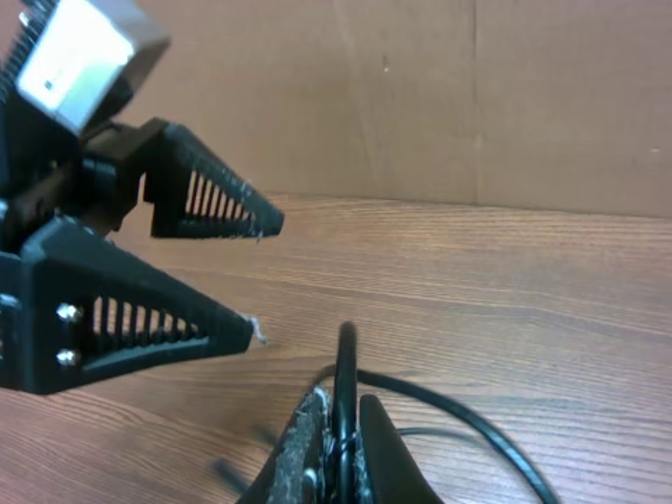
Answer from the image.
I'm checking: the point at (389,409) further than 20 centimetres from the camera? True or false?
true
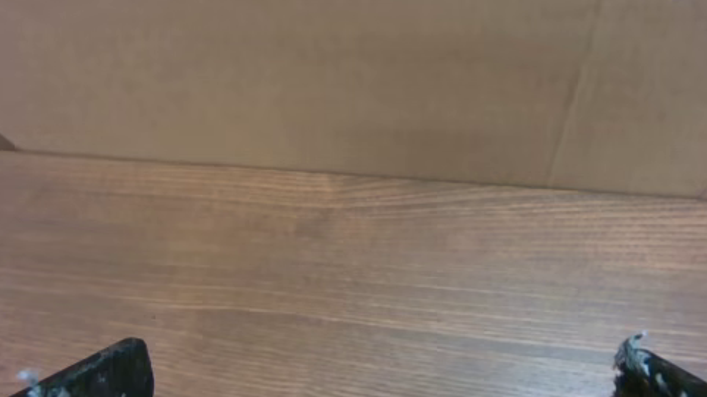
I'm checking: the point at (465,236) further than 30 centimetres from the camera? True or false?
true
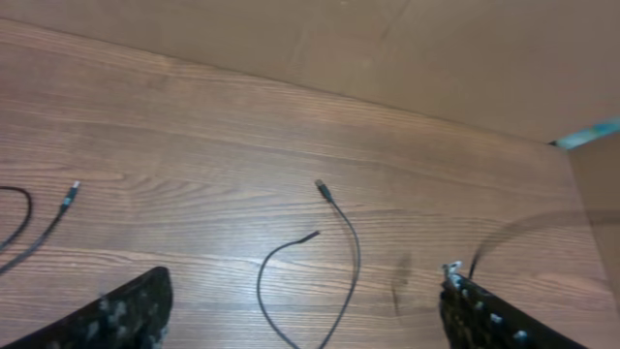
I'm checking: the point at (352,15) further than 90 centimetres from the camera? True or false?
false
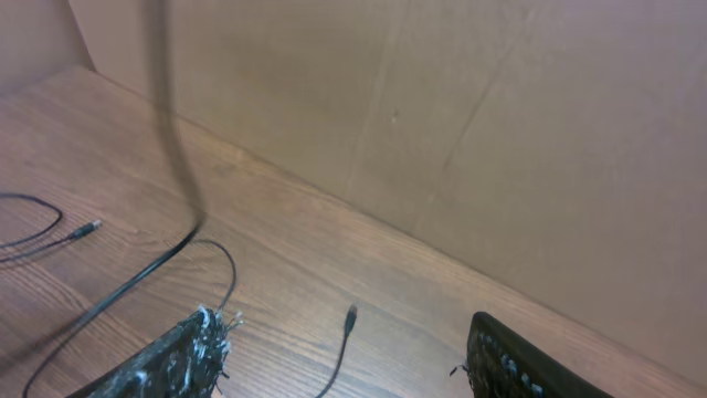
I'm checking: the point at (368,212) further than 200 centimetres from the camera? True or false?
false
